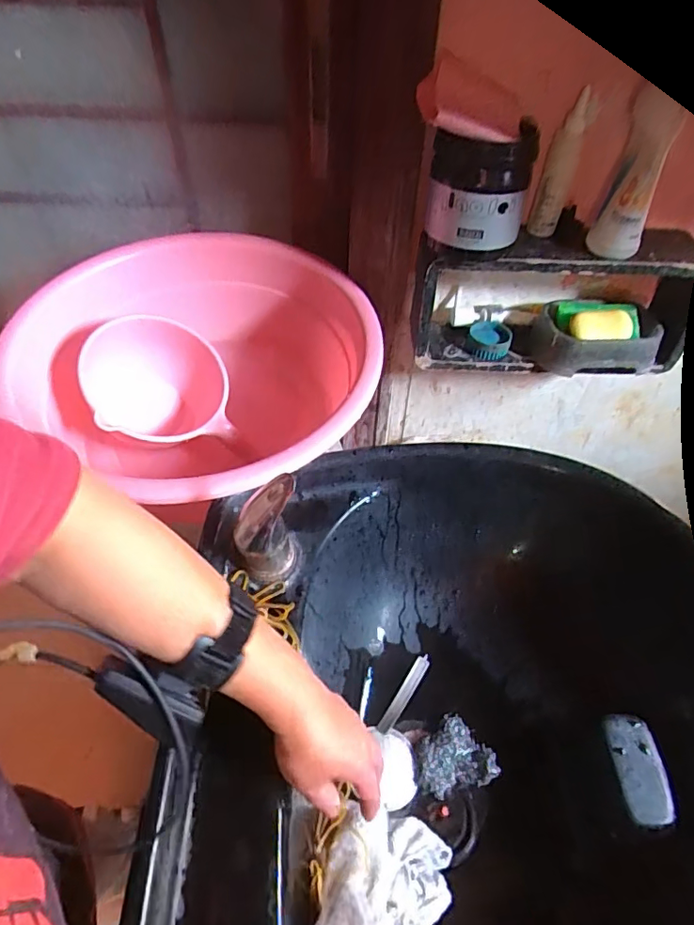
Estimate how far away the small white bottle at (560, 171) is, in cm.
62.2
